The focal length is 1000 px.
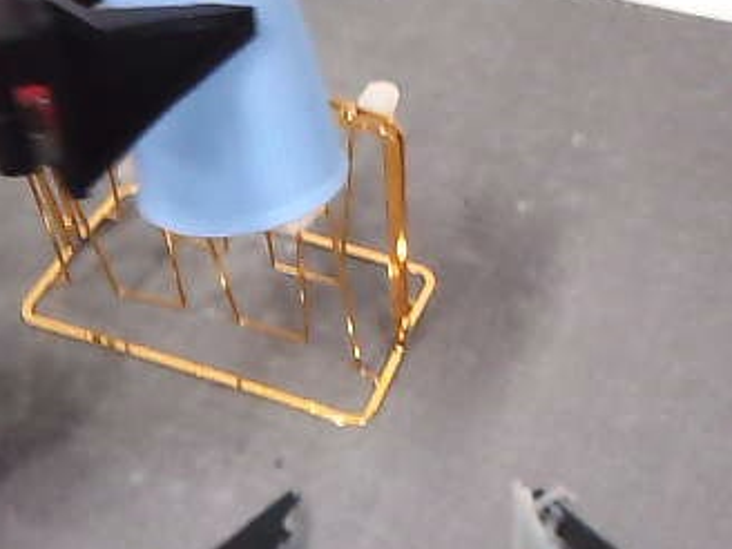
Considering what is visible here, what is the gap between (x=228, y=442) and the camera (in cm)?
55.3

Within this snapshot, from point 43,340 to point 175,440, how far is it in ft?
0.36

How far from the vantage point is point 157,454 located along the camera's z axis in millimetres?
550

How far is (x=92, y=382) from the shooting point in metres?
0.58

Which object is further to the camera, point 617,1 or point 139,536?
point 617,1

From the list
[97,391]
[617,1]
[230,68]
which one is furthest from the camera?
[617,1]

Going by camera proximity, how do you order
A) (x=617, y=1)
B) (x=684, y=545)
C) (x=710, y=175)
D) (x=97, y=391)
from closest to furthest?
(x=684, y=545)
(x=97, y=391)
(x=710, y=175)
(x=617, y=1)

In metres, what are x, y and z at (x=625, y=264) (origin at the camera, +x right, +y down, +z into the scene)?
(0.167, -0.007, 0.637)

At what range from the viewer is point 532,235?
2.151ft

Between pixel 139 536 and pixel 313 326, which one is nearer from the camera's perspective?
pixel 139 536

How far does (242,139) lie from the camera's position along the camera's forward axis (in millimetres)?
386

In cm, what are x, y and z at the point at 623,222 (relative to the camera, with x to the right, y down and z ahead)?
(17.1, -3.5, 66.2)

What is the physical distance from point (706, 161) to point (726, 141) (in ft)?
0.10

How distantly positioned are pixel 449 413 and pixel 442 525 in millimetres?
70

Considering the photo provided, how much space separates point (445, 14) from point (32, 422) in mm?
462

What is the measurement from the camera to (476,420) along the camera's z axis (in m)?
0.56

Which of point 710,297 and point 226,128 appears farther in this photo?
point 710,297

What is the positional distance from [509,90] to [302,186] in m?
0.39

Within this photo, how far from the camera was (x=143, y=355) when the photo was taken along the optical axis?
59.4 cm

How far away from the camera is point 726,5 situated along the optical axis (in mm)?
810

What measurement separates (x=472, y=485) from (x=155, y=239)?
266mm

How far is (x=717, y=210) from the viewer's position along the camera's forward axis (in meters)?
0.67

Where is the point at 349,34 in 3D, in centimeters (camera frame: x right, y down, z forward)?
(-1.3, -18.9, 80.5)
